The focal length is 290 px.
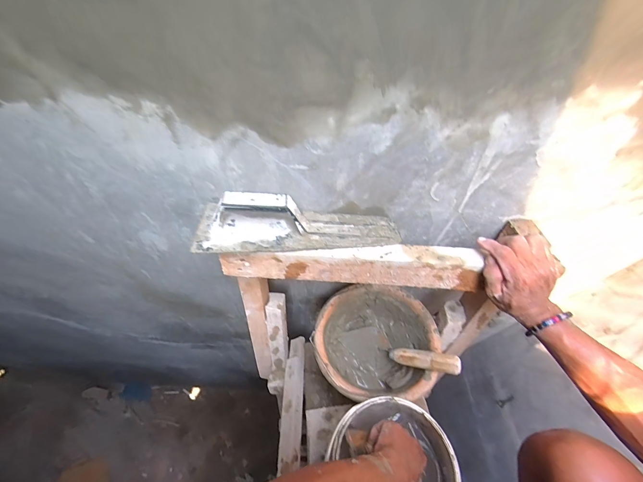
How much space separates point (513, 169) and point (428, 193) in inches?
4.25

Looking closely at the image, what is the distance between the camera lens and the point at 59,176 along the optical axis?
441 millimetres

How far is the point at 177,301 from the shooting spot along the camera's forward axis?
88.4 centimetres

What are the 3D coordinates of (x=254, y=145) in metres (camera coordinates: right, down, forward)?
(-0.085, -0.121, 0.374)

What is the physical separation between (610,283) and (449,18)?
2.160 feet

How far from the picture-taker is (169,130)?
36.3 centimetres

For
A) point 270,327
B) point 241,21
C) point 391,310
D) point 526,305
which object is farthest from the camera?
point 391,310

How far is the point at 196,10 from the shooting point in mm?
256

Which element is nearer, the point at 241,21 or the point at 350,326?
the point at 241,21

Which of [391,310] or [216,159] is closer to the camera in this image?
[216,159]

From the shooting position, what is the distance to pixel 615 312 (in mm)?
611

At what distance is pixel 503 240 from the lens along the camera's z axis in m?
0.405

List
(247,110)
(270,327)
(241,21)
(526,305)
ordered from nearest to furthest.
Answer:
1. (241,21)
2. (247,110)
3. (526,305)
4. (270,327)

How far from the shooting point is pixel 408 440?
0.448m

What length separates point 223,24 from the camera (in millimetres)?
264

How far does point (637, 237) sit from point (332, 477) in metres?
0.623

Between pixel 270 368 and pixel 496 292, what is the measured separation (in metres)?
0.578

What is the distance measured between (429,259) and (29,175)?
609mm

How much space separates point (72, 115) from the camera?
352 mm

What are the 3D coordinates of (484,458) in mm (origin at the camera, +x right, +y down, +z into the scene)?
(582, 778, 1051)

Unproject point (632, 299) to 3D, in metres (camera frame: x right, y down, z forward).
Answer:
(0.604, 0.114, 0.571)

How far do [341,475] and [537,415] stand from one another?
0.774 metres

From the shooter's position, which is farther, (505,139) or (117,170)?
(117,170)
